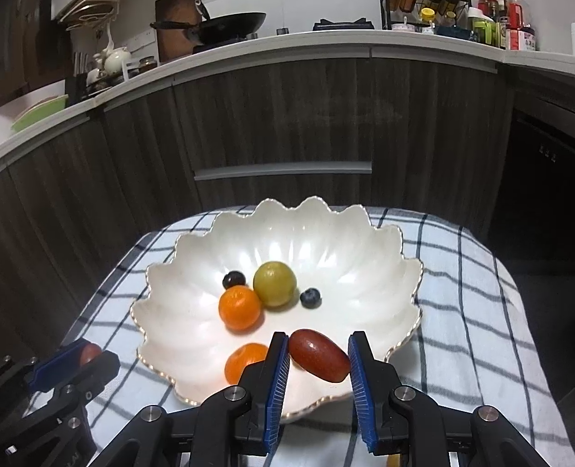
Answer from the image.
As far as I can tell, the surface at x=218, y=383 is 22.1cm from the camera.
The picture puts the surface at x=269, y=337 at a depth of 26.6cm.
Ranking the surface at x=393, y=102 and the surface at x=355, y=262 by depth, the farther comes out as the surface at x=393, y=102.
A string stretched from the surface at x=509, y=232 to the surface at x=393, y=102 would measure 48.1cm.
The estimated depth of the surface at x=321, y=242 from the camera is 35.1cm.
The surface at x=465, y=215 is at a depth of 78.2cm.
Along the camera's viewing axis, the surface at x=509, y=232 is 61.2cm out.
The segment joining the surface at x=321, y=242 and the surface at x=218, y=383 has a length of 20.6cm.
